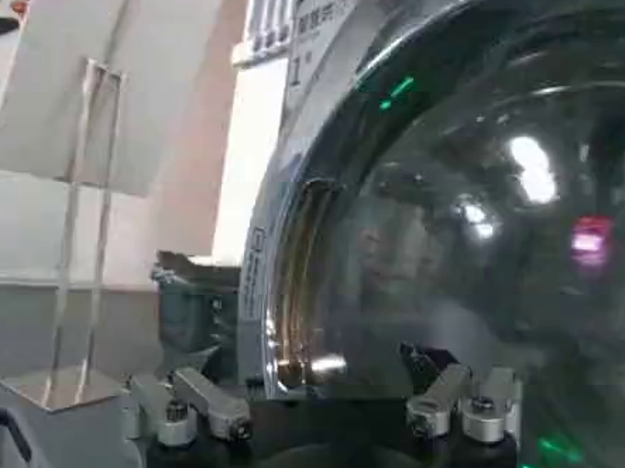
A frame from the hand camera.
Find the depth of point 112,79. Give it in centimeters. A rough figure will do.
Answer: 139 cm
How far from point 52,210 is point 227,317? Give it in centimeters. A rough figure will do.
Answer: 207 cm
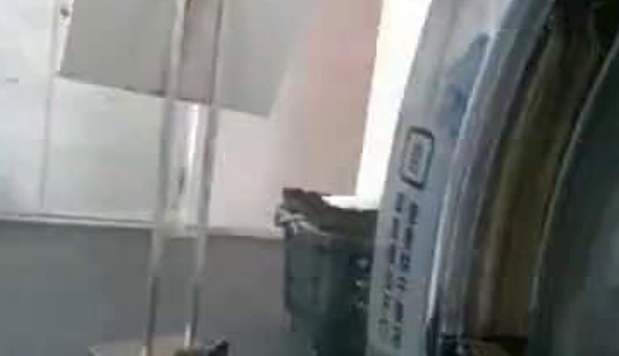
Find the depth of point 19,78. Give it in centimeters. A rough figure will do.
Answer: 281 cm
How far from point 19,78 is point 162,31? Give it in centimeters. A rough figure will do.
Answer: 190 cm
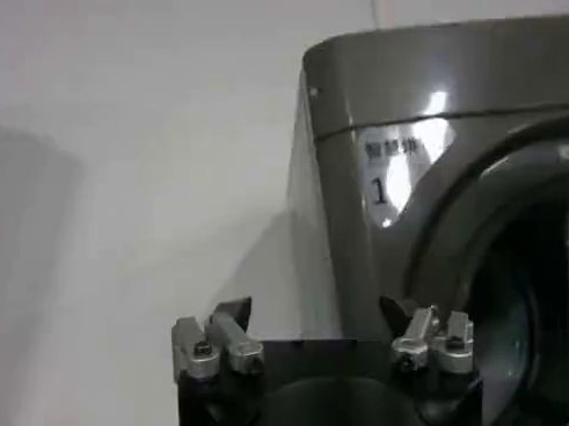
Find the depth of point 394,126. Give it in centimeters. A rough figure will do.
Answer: 46 cm
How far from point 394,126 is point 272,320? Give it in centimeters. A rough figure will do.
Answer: 79 cm
